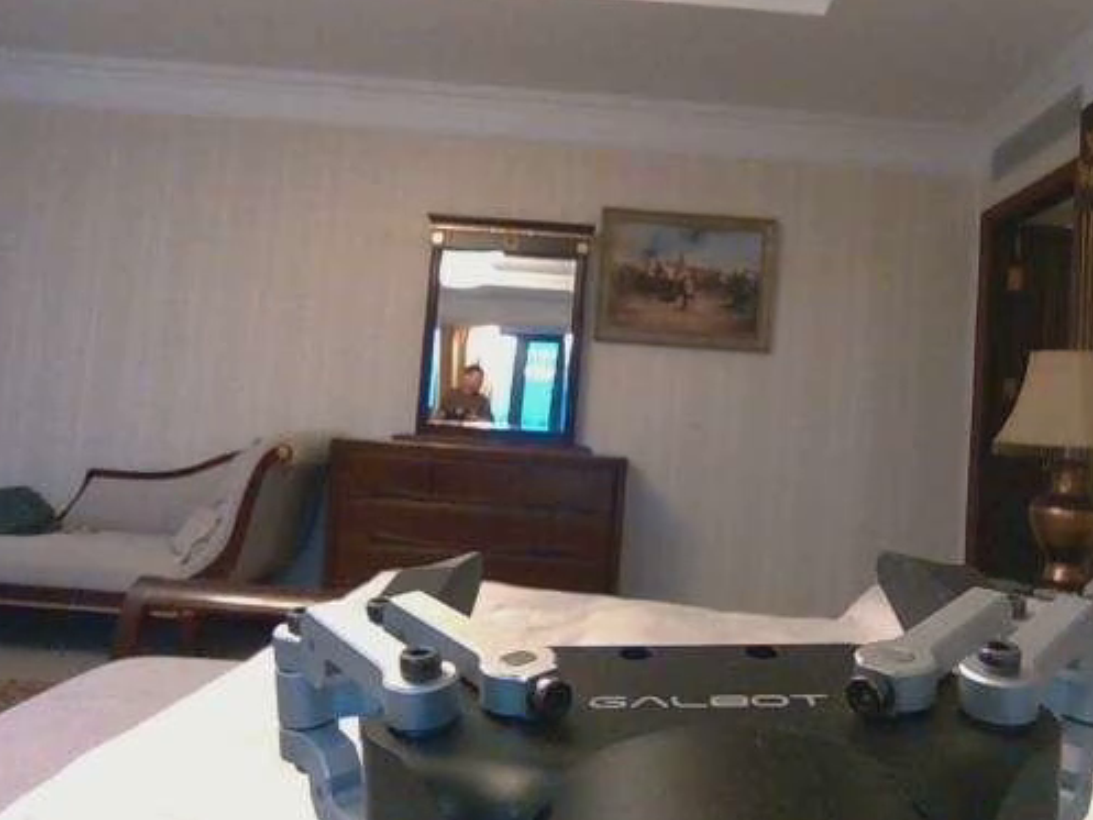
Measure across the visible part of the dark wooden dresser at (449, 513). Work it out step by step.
True size: about 111.0 cm
Edges: (328, 511), (620, 518)
Size in the image = sqrt((620 - 328)^2 + (518 - 511)^2) = 292 px
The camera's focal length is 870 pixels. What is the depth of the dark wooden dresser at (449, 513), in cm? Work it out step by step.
Depth = focal length * true size / size in the image = 870 * 111.0 / 292 = 330.7 cm
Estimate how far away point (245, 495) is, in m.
3.023
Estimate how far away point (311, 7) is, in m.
3.188
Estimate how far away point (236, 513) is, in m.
3.025
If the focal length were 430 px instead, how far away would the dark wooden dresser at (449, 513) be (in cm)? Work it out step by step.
Depth = focal length * true size / size in the image = 430 * 111.0 / 292 = 163.5 cm
